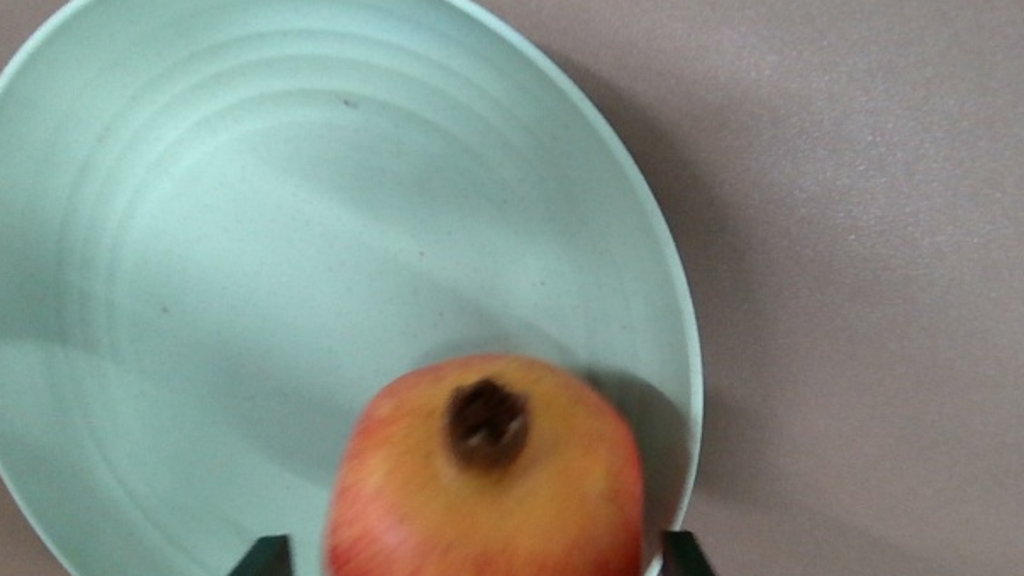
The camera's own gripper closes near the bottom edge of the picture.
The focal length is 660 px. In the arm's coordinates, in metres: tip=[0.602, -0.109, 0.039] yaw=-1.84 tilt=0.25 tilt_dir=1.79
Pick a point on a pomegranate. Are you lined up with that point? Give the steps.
Pomegranate: pixel (485, 536)
Where the gripper would land: (478, 564)
Error right in the picture ≈ 0.009 m
Error up in the picture ≈ 0.023 m
Picture right, in the arm's axes = (cos(yaw), sin(yaw)) = (cos(-1.84), sin(-1.84)) = (-0.266, -0.964)
Picture up, in the arm's axes = (-sin(yaw), cos(yaw)) = (0.964, -0.266)
Move = error right × picture right + error up × picture up = 0.009 × (-0.266, -0.964) + 0.023 × (0.964, -0.266) = (0.020, -0.015) m
New position = tip + move = (0.602, -0.109) + (0.020, -0.015) = (0.622, -0.124) m
Distance to move = √(0.020² + (-0.015)²) = 0.025 m
Lined up (within 0.02 m)? 0.025 ≥ 0.02, so no
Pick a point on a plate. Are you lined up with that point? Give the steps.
Plate: pixel (231, 256)
Where the gripper would land: (478, 564)
Error right in the picture ≈ -0.086 m
Error up in the picture ≈ 0.072 m
Picture right, in the arm's axes = (cos(yaw), sin(yaw)) = (cos(-1.84), sin(-1.84)) = (-0.266, -0.964)
Picture up, in the arm's axes = (-sin(yaw), cos(yaw)) = (0.964, -0.266)
Move = error right × picture right + error up × picture up = -0.086 × (-0.266, -0.964) + 0.072 × (0.964, -0.266) = (0.092, 0.064) m
New position = tip + move = (0.602, -0.109) + (0.092, 0.064) = (0.694, -0.045) m
Distance to move = √(0.092² + 0.064²) = 0.112 m
Lined up (within 0.02 m)? 0.112 ≥ 0.02, so no
